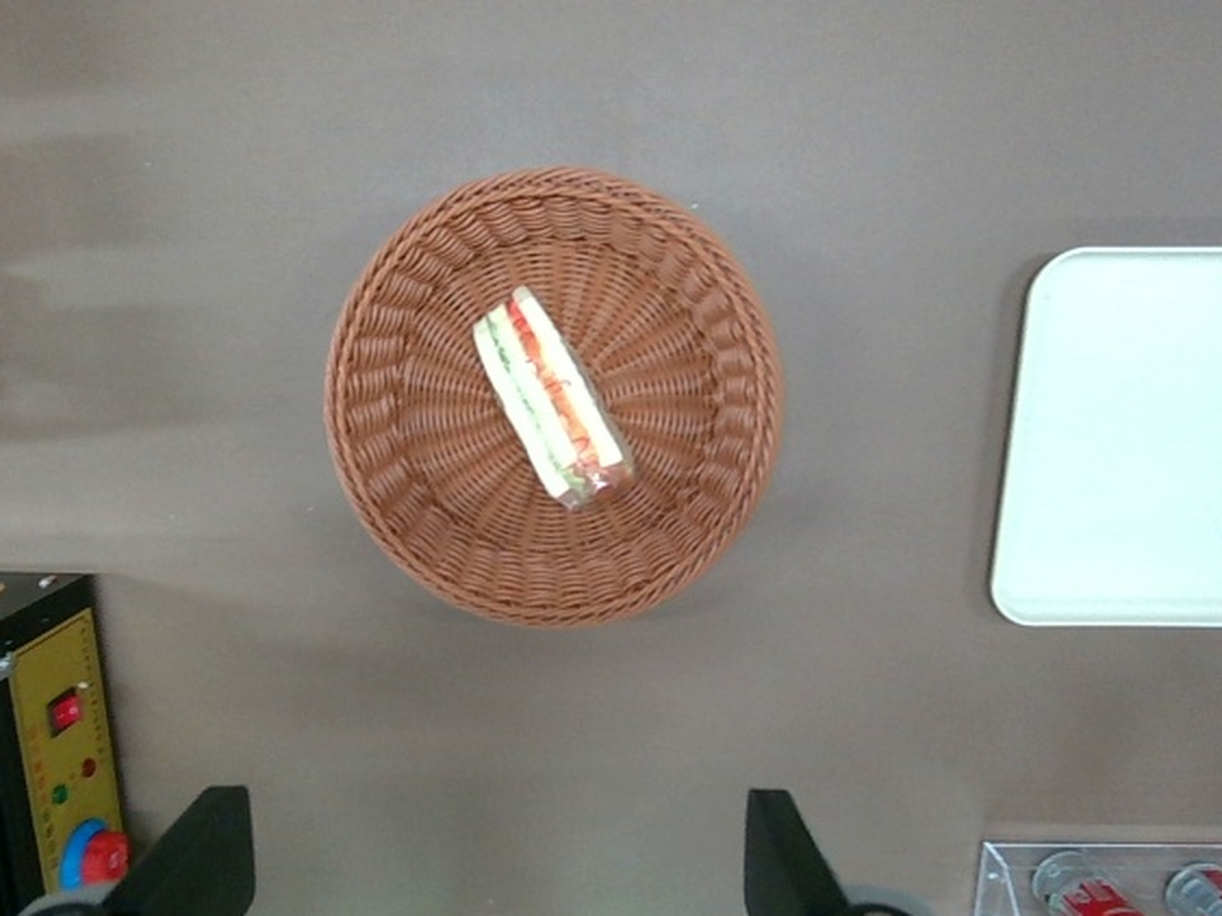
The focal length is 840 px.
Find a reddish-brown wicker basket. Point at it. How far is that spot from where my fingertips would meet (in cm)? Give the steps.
Where the fingertips would meet: at (505, 802), depth: about 16.3 cm
Reddish-brown wicker basket: at (660, 315), depth: about 56.5 cm
Forward = object depth - fingertip depth = 56.5 - 16.3 = 40.2 cm
Right of the fingertips: about 7.4 cm
Down from the fingertips: about -19.8 cm
Straight-line distance = sqrt(forward^2 + right^2 + down^2) = sqrt(40.2^2 + 7.4^2 + (-19.8)^2) = 45.4 cm
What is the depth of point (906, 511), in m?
0.609
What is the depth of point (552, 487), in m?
0.481
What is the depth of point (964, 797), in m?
0.666
